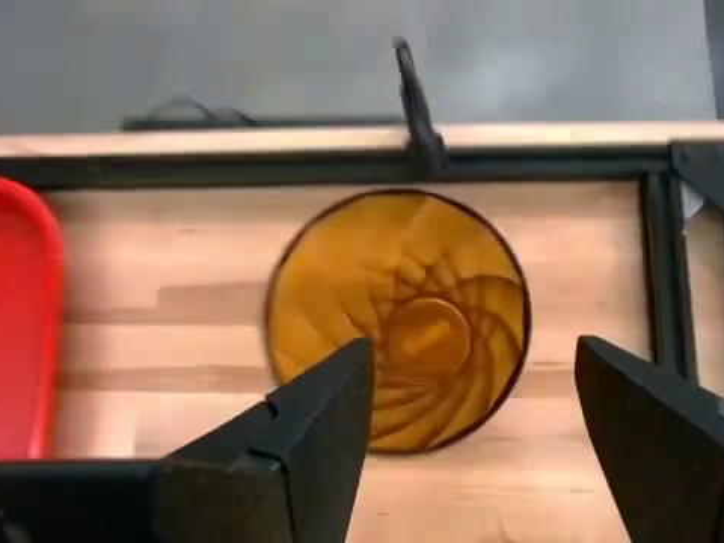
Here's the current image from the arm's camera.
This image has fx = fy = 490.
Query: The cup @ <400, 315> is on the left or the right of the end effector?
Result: left
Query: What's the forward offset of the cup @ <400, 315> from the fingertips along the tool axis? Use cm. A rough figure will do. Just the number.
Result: 19
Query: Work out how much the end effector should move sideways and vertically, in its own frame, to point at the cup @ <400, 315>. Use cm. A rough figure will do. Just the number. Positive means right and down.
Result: [-3, 8]
